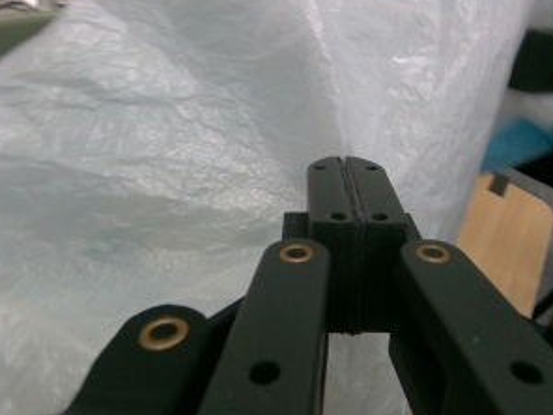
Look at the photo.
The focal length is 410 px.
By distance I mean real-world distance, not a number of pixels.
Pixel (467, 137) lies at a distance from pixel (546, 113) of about 0.045 metres.
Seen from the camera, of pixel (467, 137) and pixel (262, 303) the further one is pixel (467, 137).
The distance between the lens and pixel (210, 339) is 0.062 metres.
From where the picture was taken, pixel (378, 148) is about 0.143 metres away.
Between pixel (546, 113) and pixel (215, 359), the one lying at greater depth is pixel (546, 113).
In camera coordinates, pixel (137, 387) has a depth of 0.052 metres.
